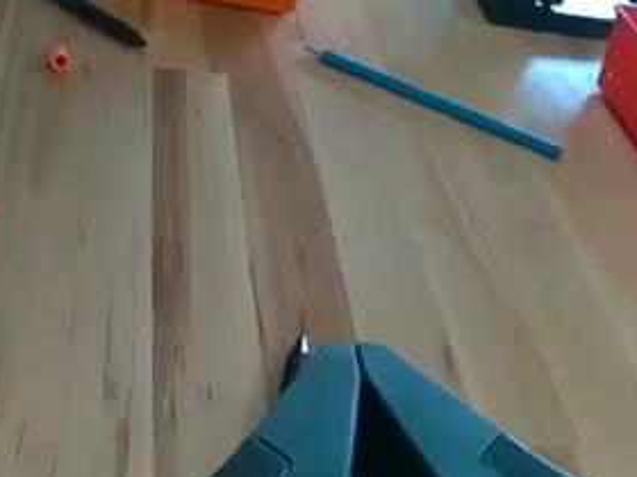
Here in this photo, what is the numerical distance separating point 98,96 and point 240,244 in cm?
12.5

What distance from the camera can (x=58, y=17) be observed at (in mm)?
435

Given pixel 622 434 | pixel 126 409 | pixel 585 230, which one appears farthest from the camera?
pixel 585 230

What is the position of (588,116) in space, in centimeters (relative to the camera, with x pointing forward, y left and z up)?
(49.7, -17.8, 8.1)

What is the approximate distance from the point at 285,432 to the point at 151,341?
0.22m

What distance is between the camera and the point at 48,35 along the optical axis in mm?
419

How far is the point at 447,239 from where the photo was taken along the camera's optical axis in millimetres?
376

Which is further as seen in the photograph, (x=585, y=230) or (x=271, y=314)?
(x=585, y=230)

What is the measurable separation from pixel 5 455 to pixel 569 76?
1.469 feet

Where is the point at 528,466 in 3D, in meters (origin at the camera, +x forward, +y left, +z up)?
(0.068, -0.019, -0.021)

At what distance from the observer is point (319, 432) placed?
0.07 m

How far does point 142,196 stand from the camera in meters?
0.35

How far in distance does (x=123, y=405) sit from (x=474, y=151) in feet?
0.86

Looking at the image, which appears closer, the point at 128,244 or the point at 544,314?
the point at 128,244

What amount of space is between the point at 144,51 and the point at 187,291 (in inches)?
7.28

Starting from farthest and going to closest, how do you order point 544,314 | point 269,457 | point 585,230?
point 585,230 > point 544,314 > point 269,457

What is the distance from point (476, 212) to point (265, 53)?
16.7cm

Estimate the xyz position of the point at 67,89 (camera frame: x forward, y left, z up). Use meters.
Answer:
(0.388, 0.134, 0.079)

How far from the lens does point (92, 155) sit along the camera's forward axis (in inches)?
14.07

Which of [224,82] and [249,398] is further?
[224,82]

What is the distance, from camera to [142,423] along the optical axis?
0.866ft

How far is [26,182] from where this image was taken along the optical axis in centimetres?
33.4

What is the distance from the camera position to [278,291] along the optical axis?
0.32 meters
